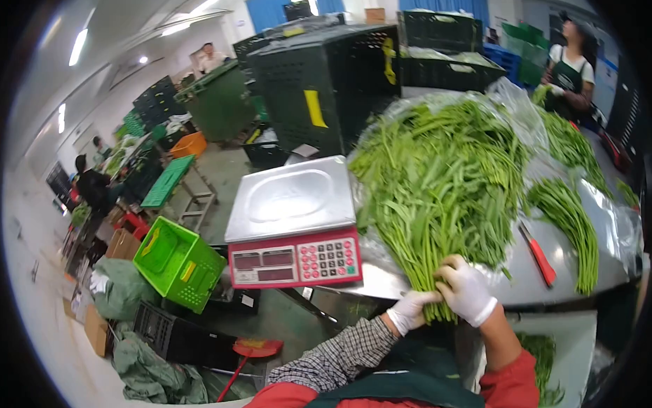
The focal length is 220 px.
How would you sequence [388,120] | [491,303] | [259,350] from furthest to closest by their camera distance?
[259,350], [388,120], [491,303]

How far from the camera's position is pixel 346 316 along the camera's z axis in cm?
108.2

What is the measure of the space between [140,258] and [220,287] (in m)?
0.669

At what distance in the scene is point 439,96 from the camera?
2.089ft

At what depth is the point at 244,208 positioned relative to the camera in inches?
19.30

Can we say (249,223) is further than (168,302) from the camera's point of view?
No

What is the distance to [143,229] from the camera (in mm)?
2005

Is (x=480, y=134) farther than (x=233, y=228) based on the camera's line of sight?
Yes

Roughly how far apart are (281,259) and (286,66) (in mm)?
492

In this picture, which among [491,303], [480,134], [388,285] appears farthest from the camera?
[480,134]

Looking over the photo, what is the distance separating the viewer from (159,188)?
140.5 cm

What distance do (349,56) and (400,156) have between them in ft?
2.378

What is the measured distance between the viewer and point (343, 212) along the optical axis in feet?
1.409

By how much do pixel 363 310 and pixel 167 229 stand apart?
146.3 centimetres

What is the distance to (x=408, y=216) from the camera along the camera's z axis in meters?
0.407

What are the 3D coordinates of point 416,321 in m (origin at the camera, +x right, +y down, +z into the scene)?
(0.163, 0.212, 0.321)

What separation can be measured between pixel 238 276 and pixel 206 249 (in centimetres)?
74.2

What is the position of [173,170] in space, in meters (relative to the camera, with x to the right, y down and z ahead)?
(-1.305, -0.283, 1.487)

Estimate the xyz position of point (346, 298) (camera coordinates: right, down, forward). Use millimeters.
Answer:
(124, 585, 1239)

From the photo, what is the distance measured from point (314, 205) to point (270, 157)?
1.536m

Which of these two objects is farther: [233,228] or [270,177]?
[270,177]

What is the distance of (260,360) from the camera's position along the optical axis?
3.225 feet

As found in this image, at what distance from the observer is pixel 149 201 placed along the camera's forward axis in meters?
1.367
